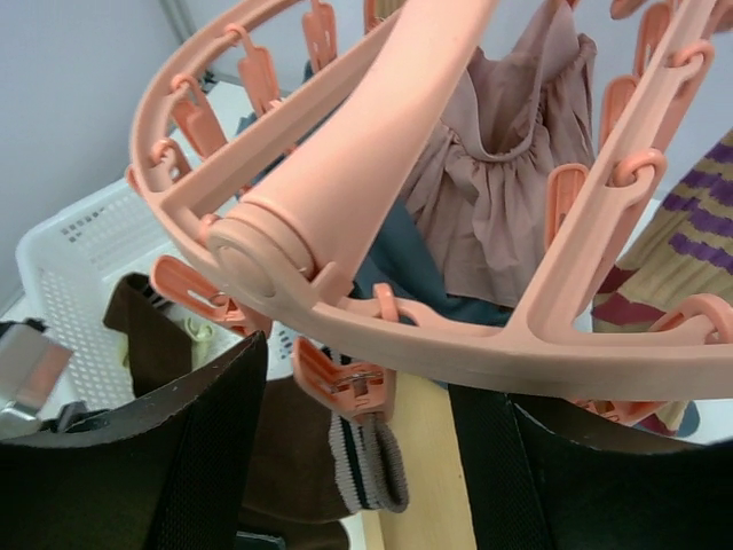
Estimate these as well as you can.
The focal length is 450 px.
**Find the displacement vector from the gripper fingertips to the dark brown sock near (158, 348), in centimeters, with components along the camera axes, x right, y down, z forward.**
(-24.0, 6.2, 37.5)

